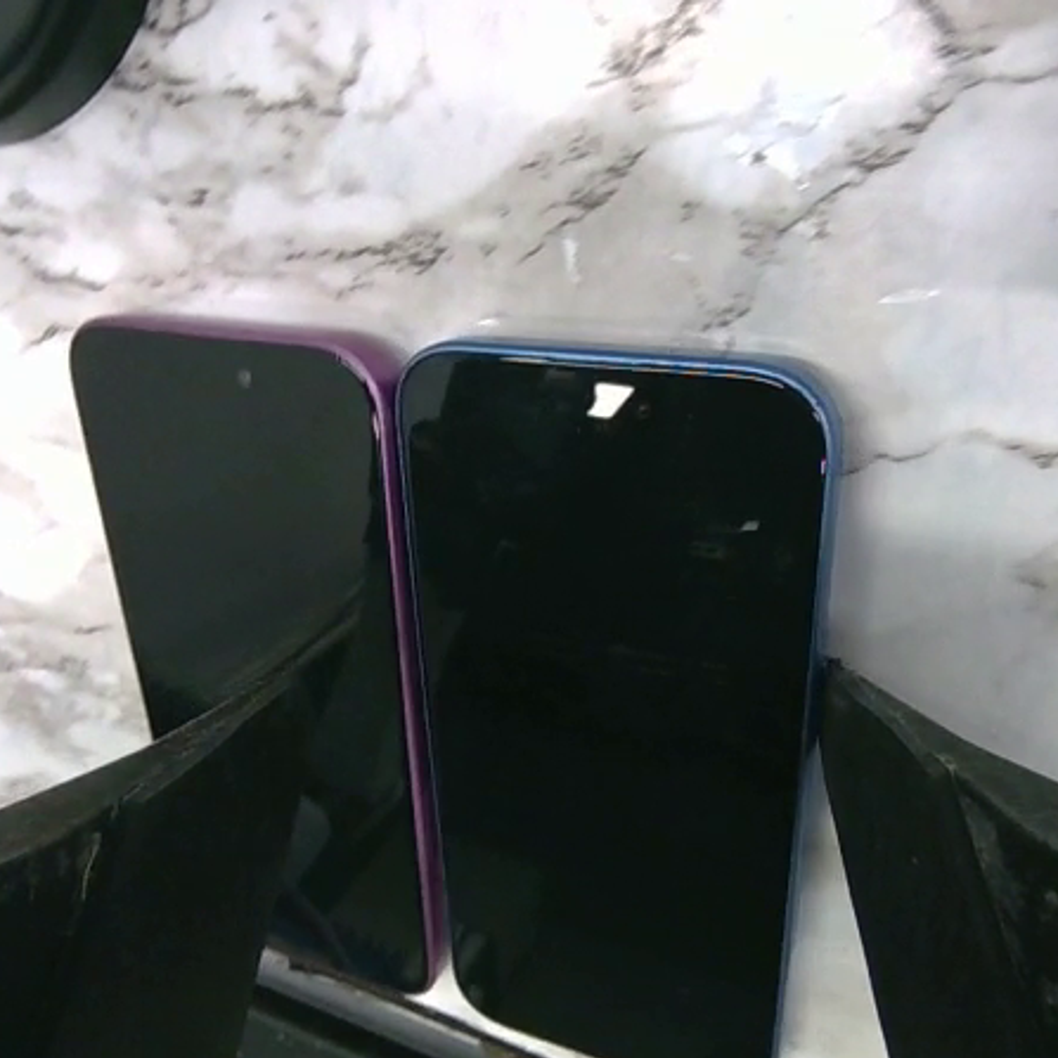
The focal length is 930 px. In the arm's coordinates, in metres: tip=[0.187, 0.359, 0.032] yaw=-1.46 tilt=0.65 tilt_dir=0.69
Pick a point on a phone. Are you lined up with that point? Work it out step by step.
Phone: at (618, 510)
Going straight down, the gripper lands at: (578, 678)
Gap right in the image ≈ 0.008 m
Gap up in the image ≈ 0.030 m
Image right, in the arm's axes = (cos(yaw), sin(yaw)) = (cos(-1.46), sin(-1.46)) = (0.111, -0.994)
Image up, in the arm's axes = (-sin(yaw), cos(yaw)) = (0.994, 0.111)
Move = gap right · image right + gap up · image up = 0.008 · (0.111, -0.994) + 0.030 · (0.994, 0.111) = (0.031, -0.005) m
Target = tip + move = (0.187, 0.359) + (0.031, -0.005) = (0.218, 0.354) m
Distance to move = √(0.031² + (-0.005)²) = 0.031 m
Lined up (within 0.02 m)? 0.031 ≥ 0.02, so no
